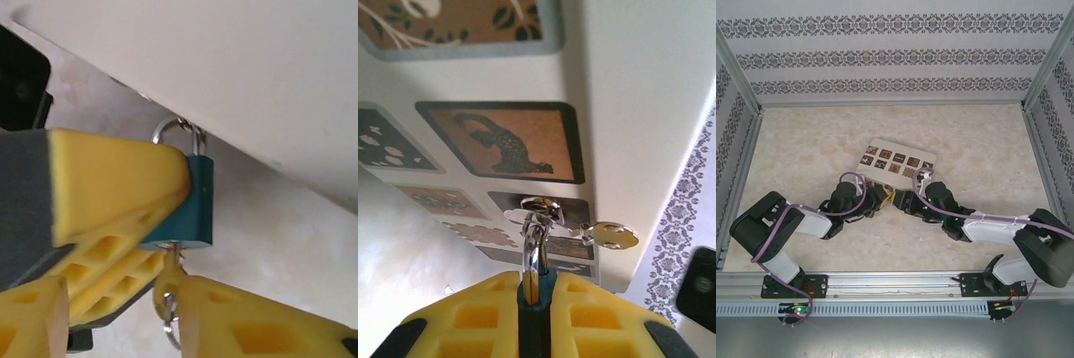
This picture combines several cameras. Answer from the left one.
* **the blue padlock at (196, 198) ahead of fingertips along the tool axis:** 0.024 m
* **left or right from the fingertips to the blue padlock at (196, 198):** Right
